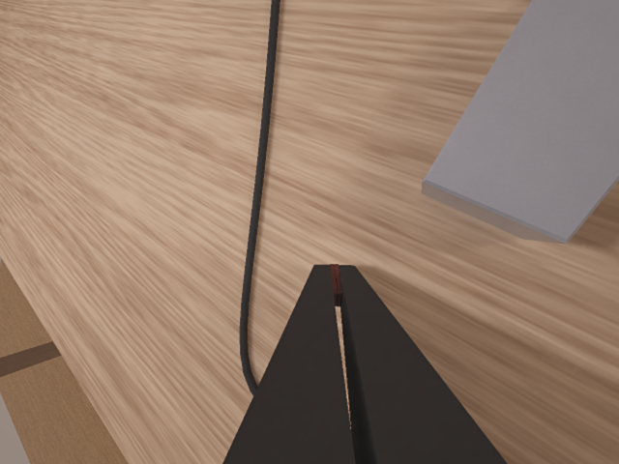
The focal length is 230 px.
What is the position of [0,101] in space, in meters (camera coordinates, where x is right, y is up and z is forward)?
(-0.428, 0.182, 0.317)

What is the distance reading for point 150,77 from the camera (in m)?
0.170

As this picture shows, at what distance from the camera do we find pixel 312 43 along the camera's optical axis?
0.113m

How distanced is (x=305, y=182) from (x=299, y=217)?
1.8cm

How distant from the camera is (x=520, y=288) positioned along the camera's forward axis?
0.081 metres

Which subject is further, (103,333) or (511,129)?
(103,333)

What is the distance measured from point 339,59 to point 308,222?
0.079 meters

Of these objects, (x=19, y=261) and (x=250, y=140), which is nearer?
(x=250, y=140)

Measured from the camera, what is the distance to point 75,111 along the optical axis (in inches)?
8.74

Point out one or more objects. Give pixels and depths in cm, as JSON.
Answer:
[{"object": "block", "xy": [540, 126], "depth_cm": 5.7}]

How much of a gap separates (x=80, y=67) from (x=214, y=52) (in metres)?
0.179

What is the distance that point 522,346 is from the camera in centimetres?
8.1

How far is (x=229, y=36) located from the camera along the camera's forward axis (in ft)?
0.448

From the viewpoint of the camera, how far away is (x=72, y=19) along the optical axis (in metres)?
0.222

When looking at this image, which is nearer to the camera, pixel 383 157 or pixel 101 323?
pixel 383 157

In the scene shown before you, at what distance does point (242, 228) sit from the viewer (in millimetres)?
135

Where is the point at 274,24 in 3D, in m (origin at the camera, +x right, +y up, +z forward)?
(-0.018, 0.107, 0.118)
